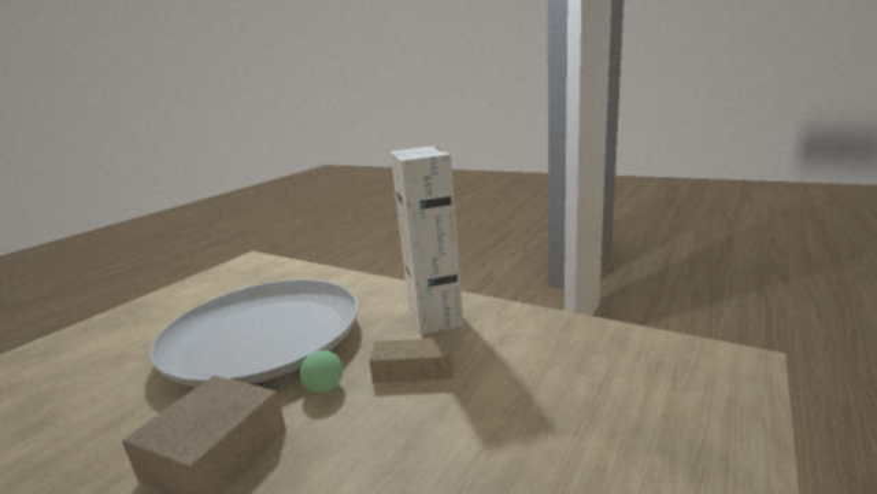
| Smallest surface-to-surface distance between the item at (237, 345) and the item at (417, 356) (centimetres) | 4.4 |
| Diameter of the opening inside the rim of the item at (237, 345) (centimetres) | 23.7 |
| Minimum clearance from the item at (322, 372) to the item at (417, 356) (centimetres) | 2.8 |
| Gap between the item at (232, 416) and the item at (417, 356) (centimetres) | 9.6 |
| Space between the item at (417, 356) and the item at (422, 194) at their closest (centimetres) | 5.3 |
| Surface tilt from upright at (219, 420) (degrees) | 90 |
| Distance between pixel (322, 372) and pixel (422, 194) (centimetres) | 21.5 |
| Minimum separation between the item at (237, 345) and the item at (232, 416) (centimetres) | 1.2 |
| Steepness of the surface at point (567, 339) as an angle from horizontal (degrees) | 0 |
